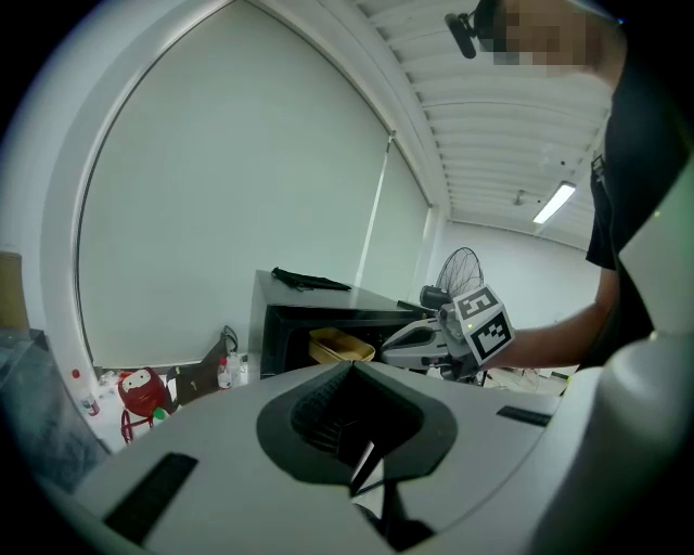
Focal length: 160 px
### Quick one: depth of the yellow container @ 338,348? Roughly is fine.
It's about 457 millimetres away.

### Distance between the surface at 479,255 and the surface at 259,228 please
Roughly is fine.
~4095 millimetres

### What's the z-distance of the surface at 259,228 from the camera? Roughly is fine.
773 millimetres from the camera.

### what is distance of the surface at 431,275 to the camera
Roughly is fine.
Roughly 3086 millimetres from the viewpoint.

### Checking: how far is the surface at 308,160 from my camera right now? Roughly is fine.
It's roughly 879 millimetres from the lens.

